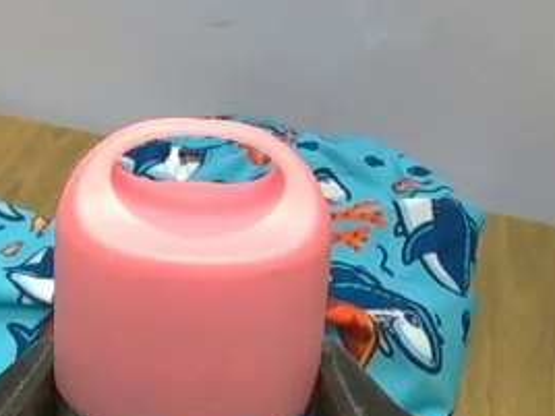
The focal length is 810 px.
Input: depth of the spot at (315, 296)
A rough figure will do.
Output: 5 inches
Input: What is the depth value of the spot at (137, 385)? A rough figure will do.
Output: 4 inches
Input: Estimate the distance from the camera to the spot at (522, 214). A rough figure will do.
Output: 22 inches
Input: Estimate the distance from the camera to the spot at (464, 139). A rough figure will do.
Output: 22 inches
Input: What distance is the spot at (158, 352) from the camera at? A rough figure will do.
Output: 4 inches
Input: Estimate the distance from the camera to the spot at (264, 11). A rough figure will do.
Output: 21 inches
